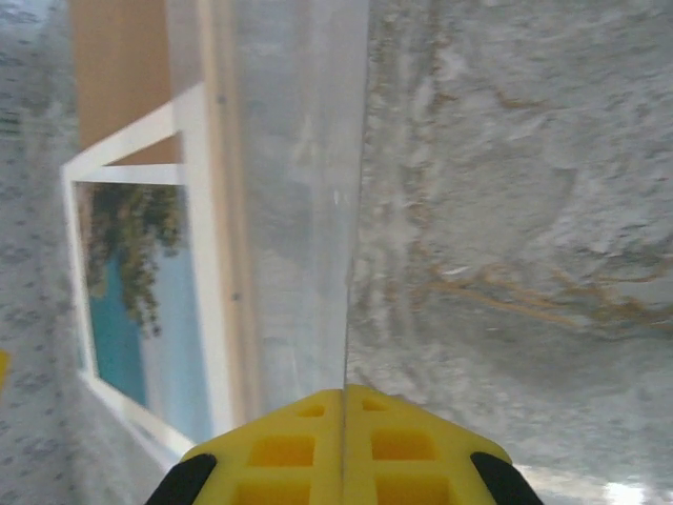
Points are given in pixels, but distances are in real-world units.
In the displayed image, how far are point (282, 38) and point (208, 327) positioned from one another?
8.02 inches

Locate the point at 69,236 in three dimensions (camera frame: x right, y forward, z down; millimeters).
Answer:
(-365, 554, -23)

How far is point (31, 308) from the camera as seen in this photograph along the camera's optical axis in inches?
29.06

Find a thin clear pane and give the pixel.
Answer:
(305, 210)

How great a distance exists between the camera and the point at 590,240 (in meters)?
0.131

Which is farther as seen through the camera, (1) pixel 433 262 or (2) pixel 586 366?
(1) pixel 433 262

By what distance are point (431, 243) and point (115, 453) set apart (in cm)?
53.4

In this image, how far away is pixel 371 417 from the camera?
76mm

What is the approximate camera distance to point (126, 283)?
41.8cm

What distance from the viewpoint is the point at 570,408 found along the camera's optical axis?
0.140 m

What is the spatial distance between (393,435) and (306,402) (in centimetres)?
2.0

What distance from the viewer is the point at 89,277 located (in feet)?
1.662

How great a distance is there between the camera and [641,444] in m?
0.126

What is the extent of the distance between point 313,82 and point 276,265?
0.104m

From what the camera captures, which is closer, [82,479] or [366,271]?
[366,271]

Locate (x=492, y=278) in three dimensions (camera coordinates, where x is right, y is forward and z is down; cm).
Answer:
(5.8, 15.4, 0.9)

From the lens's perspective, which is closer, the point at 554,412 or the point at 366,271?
the point at 554,412

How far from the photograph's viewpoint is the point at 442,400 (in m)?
0.175
